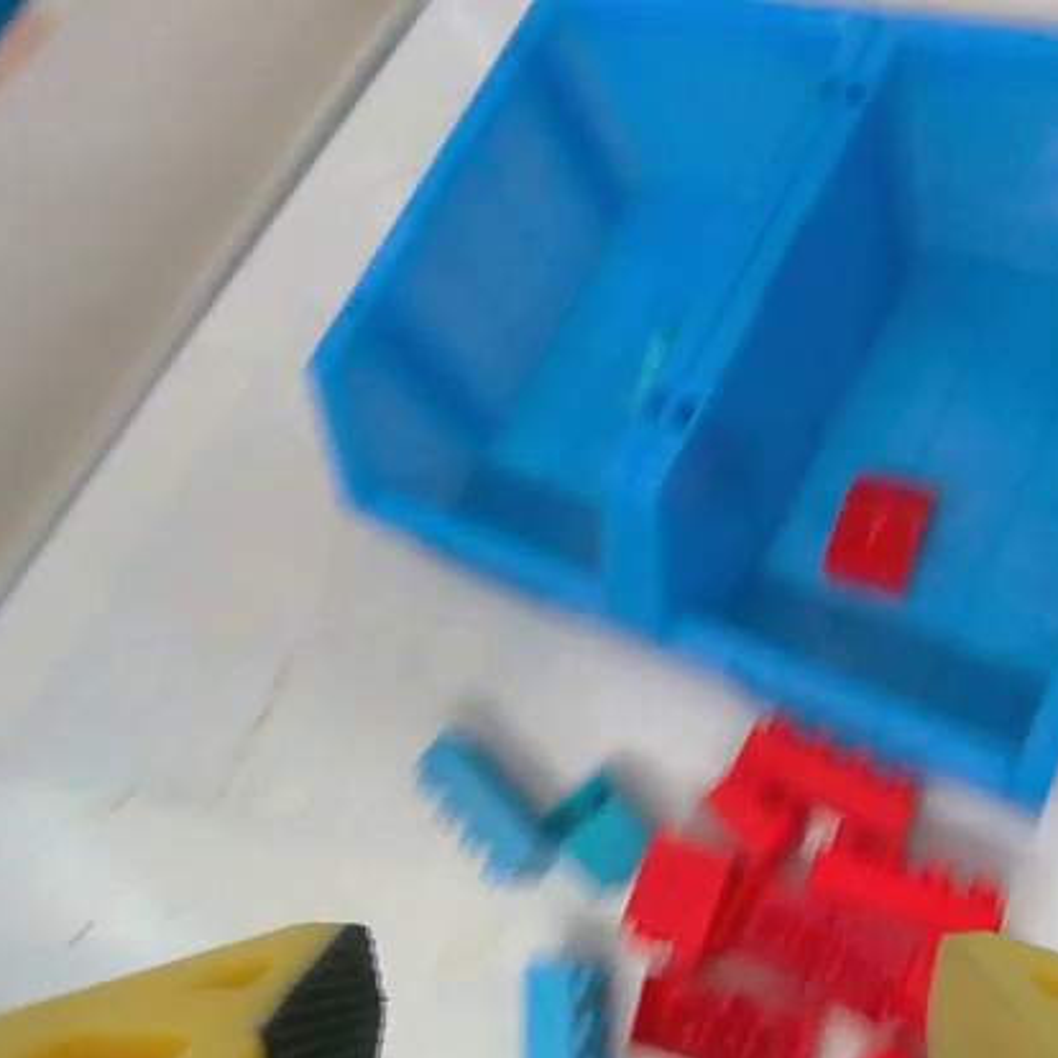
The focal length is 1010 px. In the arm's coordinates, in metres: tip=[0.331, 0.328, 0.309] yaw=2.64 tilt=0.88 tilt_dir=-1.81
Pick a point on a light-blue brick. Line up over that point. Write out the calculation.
Light-blue brick: at (566, 985)
Spot straight below the gripper: (888, 995)
Offset right in the image ≈ -0.112 m
Offset up in the image ≈ 0.003 m
Image right, in the arm's axes = (cos(yaw), sin(yaw)) = (cos(2.64), sin(2.64)) = (-0.877, 0.481)
Image up, in the arm's axes = (-sin(yaw), cos(yaw)) = (-0.481, -0.877)
Move = offset right × image right + offset up × image up = -0.112 × (-0.877, 0.481) + 0.003 × (-0.481, -0.877) = (0.097, -0.057) m
Goal = tip + move = (0.331, 0.328) + (0.097, -0.057) = (0.428, 0.271) m
Length of the move = √(0.097² + (-0.057)²) = 0.113 m
Lined up before moving (within 0.02 m)? 0.113 ≥ 0.02, so no
